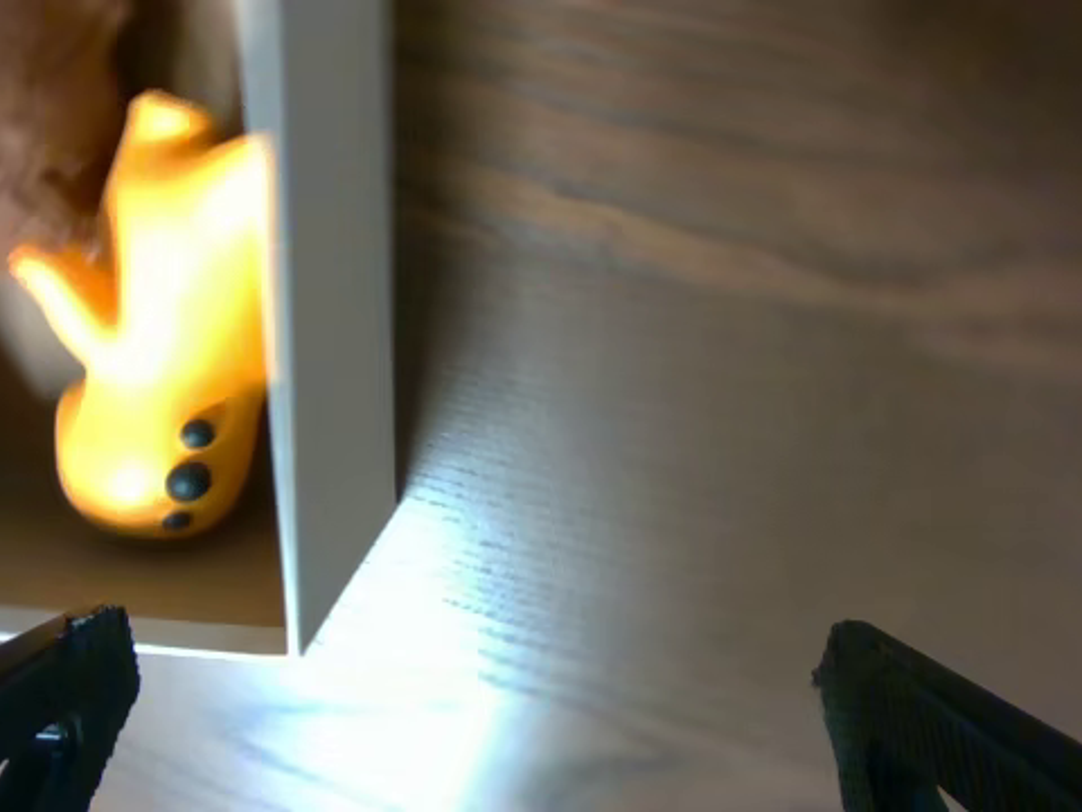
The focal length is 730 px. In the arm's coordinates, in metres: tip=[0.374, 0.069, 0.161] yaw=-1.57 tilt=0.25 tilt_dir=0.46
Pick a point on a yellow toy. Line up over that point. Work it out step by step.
Yellow toy: pixel (154, 316)
Spot straight below the gripper: (529, 405)
Error right in the image ≈ -0.104 m
Error up in the image ≈ 0.036 m
Image right, in the arm's axes = (cos(yaw), sin(yaw)) = (cos(-1.57), sin(-1.57)) = (0.001, -1.000)
Image up, in the arm's axes = (-sin(yaw), cos(yaw)) = (1.000, 0.001)
Move = error right × image right + error up × image up = -0.104 × (0.001, -1.000) + 0.036 × (1.000, 0.001) = (0.036, 0.104) m
New position = tip + move = (0.374, 0.069) + (0.036, 0.104) = (0.410, 0.173) m
Length of the move = √(0.036² + 0.104²) = 0.110 m
Lined up to begin with (within 0.02 m)? 0.110 ≥ 0.02, so no
